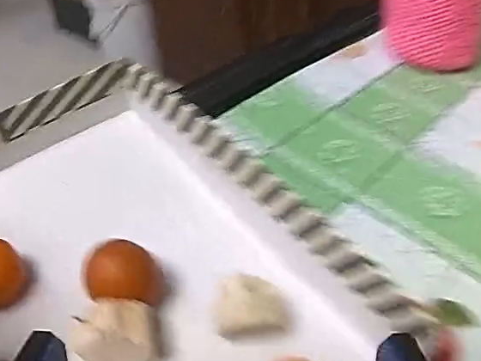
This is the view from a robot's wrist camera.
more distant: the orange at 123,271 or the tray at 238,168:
the tray
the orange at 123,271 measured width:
1.3 in
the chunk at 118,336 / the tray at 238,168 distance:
3.6 in
